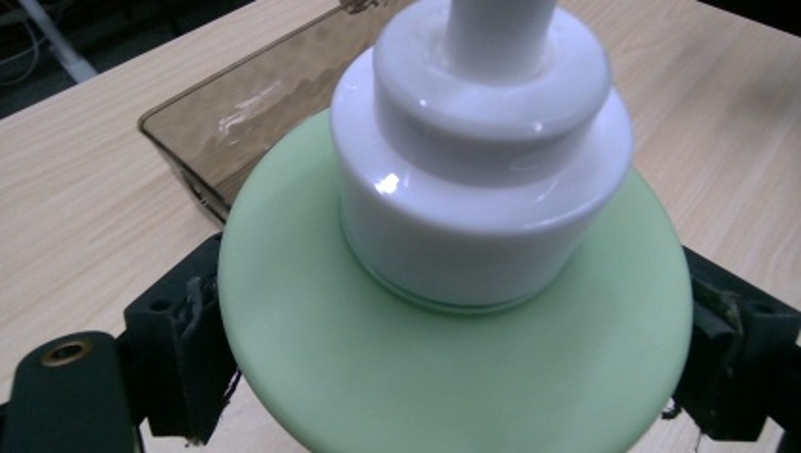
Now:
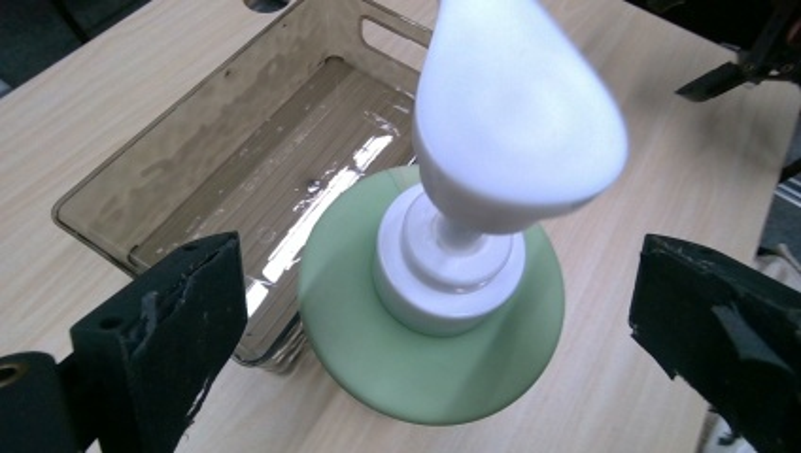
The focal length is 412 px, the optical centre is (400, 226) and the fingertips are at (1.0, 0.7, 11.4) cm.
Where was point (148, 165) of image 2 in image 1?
[233, 102]
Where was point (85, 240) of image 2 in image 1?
[159, 146]
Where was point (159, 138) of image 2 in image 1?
[247, 78]
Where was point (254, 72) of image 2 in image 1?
[344, 36]
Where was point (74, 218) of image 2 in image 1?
[157, 127]
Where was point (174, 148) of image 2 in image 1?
[259, 93]
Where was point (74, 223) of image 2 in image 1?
[155, 132]
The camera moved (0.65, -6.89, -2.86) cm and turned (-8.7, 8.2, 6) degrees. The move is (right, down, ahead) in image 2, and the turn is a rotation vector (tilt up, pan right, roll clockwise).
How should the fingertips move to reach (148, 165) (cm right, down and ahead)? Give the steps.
Match in image 1: (233, 102)
Lens distortion: small
With the camera's turn undone = (233, 102) rotated by (8.7, -8.2, -6) degrees = (129, 42)
Shift in y = 42 − 165 = -123 px
Pixels from centre = 42 − 226 = -184 px
Depth = (focal length × move down − pixels from centre × move ahead) / shift = (412 × (-6.89) − (-184) × (-2.86)) / (-123) = (-2838.68 − 526.24) / (-123) = -3364.92 / (-123) = 27.4 cm
Right of the camera ≈ -17.0 cm
Down from the camera ≈ -4.1 cm
From the fingertips = (right, down, depth) − fingertips = (-17.0, -4.1, 27.4) − (1.0, 0.7, 11.4) = (-18.0, -4.8, 16.0) cm
Between the fingers? no
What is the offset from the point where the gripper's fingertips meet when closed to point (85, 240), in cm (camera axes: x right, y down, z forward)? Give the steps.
Match in image 1: (159, 146)
Lens distortion: small
With the camera's turn undone = (159, 146) rotated by (8.7, -8.2, -6) degrees = (48, 100)
Shift in y = 100 − 240 = -140 px
Pixels from centre = 100 − 226 = -126 px
Depth = (focal length × move down − pixels from centre × move ahead) / shift = (412 × (-6.89) − (-126) × (-2.86)) / (-140) = (-2838.68 − 360.36) / (-140) = -3199.04 / (-140) = 22.9 cm
Right of the camera ≈ -17.7 cm
Down from the camera ≈ 0.8 cm
From the fingertips = (right, down, depth) − fingertips = (-17.7, 0.8, 22.9) − (1.0, 0.7, 11.4) = (-18.7, 0.1, 11.5) cm
Between the fingers? no
